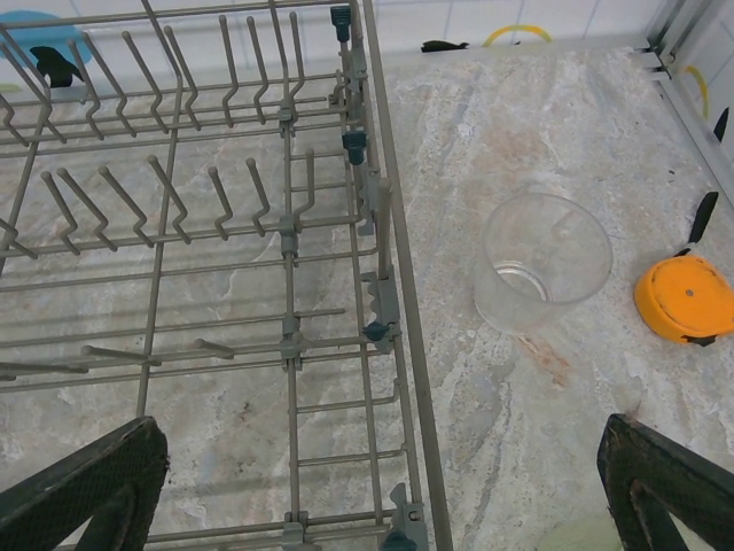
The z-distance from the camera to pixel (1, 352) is 12.2 in.
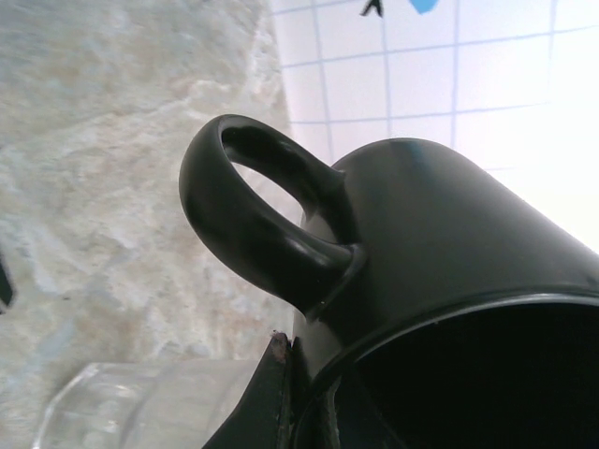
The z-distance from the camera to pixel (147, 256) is 8.9 in.
